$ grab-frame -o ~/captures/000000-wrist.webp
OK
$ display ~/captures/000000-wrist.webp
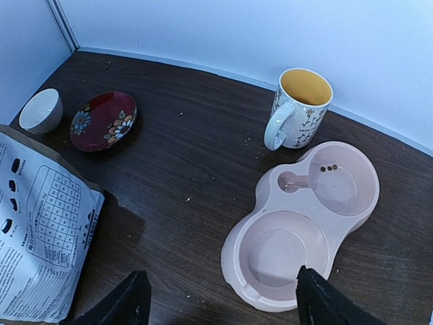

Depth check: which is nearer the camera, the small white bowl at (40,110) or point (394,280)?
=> point (394,280)
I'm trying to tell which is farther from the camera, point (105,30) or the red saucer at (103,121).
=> point (105,30)
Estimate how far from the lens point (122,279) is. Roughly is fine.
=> 12 inches
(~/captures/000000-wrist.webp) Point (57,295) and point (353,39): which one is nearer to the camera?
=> point (57,295)
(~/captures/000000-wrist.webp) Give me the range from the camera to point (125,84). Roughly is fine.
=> 20 inches
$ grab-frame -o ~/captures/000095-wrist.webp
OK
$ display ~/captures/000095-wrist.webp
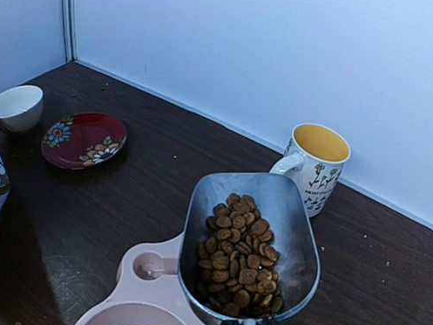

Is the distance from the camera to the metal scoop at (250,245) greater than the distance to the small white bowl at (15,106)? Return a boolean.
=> false
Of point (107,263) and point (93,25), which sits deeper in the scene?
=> point (93,25)
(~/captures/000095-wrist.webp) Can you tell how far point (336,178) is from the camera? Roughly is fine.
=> 15 inches
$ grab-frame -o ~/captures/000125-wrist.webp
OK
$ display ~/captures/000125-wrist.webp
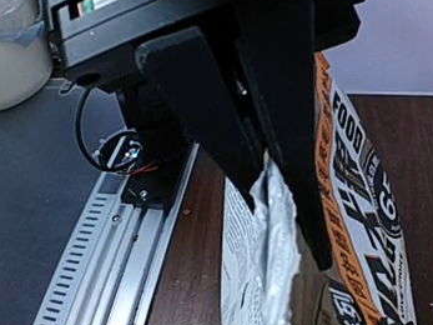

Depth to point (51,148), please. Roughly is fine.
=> 25 inches
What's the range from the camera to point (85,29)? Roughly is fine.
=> 4 inches
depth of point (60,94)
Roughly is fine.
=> 30 inches
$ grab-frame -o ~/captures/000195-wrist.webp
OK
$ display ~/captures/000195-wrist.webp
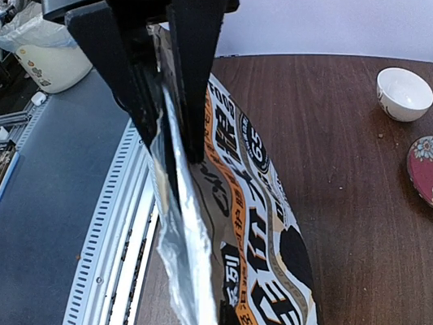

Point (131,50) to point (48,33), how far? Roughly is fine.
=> 26 inches
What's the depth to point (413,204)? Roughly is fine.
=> 14 inches
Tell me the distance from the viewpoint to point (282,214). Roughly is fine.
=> 10 inches
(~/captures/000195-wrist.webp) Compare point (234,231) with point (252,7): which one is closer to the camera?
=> point (234,231)
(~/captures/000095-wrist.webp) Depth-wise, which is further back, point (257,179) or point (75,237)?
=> point (75,237)
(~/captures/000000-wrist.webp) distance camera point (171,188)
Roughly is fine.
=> 15 inches
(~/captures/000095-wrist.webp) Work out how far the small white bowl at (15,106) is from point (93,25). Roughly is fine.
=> 13 inches
